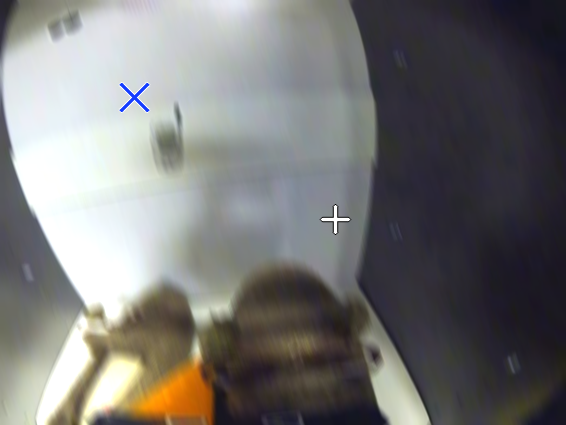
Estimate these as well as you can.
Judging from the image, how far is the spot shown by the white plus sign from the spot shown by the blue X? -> 22 cm
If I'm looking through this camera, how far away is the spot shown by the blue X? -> 17 cm
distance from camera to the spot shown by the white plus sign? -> 26 cm
